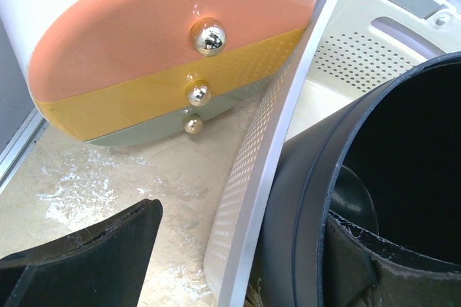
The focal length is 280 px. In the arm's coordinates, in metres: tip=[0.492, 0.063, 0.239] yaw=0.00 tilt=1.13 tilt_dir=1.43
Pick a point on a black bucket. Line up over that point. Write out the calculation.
Black bucket: at (421, 149)
Going straight down, the gripper lands at: (187, 222)
Error right in the picture ≈ 0.211 m
Error up in the picture ≈ 0.067 m
Picture right, in the arm's axes = (cos(yaw), sin(yaw)) = (cos(0.00), sin(0.00)) = (1.000, 0.000)
Picture up, in the arm's axes = (-sin(yaw), cos(yaw)) = (0.000, 1.000)
Move = error right * picture right + error up * picture up = 0.211 * (1.000, 0.000) + 0.067 * (0.000, 1.000) = (0.211, 0.067) m
Target = tip + move = (0.492, 0.063) + (0.211, 0.067) = (0.703, 0.130) m
Length of the move = sqrt(0.211^2 + 0.067^2) = 0.221 m
Lined up before the move (within 0.02 m)? 0.221 >= 0.02, so no
